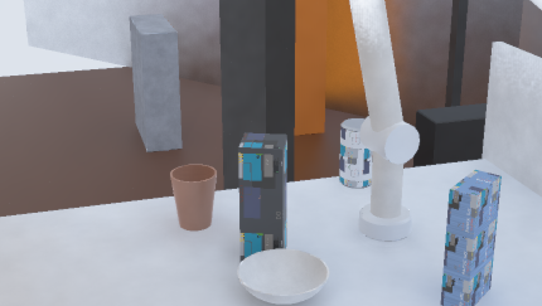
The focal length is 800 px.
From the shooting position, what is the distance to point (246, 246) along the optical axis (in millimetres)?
1251

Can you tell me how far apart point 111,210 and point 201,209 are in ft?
0.63

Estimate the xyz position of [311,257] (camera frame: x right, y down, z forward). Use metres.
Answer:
(0.062, 0.158, 1.213)

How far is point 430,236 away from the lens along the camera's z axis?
1.35 meters

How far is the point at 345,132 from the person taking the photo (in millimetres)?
1496

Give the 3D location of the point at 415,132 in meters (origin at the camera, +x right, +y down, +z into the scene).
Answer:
(0.230, -0.032, 1.279)

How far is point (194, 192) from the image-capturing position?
1328 mm

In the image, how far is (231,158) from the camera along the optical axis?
2.99 meters

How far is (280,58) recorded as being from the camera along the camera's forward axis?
2.40m

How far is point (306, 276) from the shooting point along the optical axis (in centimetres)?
120.6

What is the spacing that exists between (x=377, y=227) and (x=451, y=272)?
21.7 cm

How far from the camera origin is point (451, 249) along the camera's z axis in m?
1.11

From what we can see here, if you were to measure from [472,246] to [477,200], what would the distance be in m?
0.07

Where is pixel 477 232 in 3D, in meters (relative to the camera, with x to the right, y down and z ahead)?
(0.279, 0.107, 1.092)

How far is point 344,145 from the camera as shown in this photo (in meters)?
1.51
